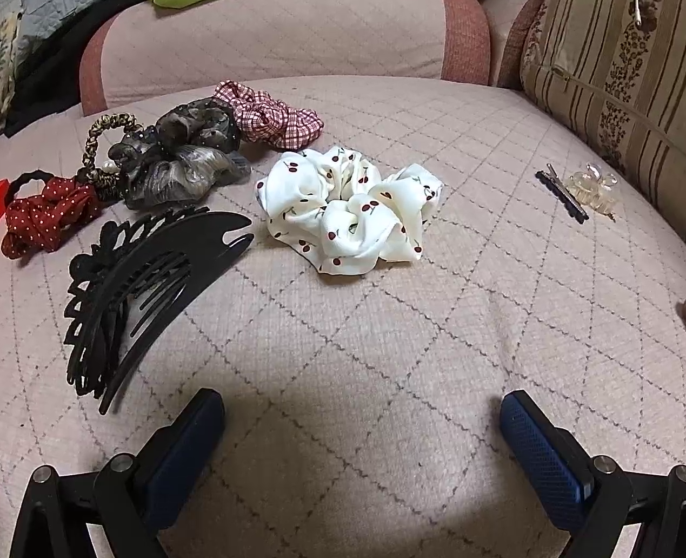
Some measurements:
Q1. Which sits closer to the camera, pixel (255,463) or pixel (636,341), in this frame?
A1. pixel (255,463)

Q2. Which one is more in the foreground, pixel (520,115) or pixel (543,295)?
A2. pixel (543,295)

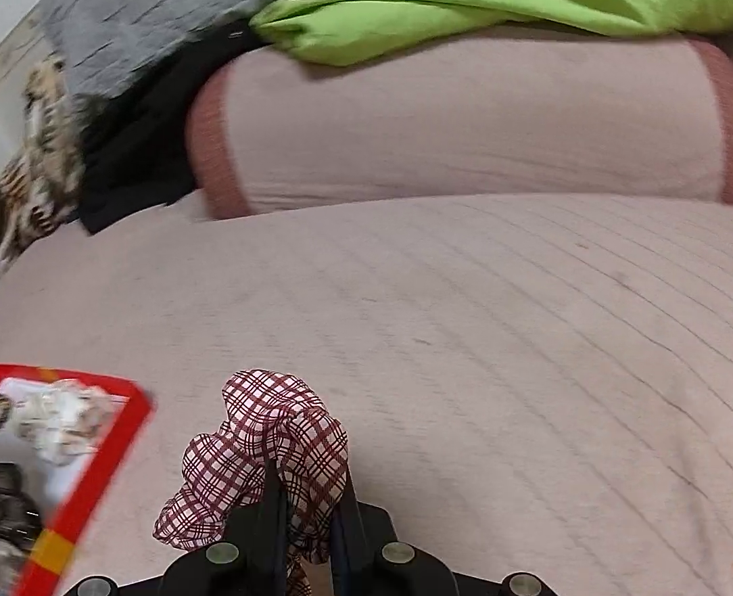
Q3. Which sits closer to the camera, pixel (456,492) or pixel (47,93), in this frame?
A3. pixel (456,492)

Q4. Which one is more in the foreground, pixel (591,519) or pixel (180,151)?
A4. pixel (591,519)

